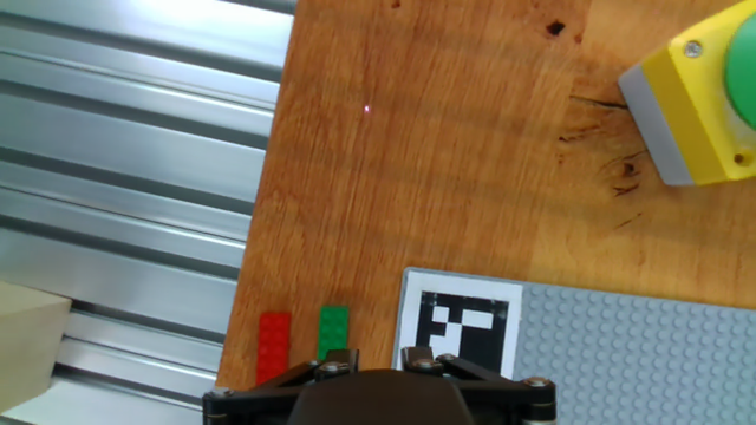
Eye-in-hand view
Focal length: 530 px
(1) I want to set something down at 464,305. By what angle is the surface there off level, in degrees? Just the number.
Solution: 1
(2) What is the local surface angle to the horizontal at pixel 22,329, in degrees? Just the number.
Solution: 88
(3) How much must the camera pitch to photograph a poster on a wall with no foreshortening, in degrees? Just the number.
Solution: 86
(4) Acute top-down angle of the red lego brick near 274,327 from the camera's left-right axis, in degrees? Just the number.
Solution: 88
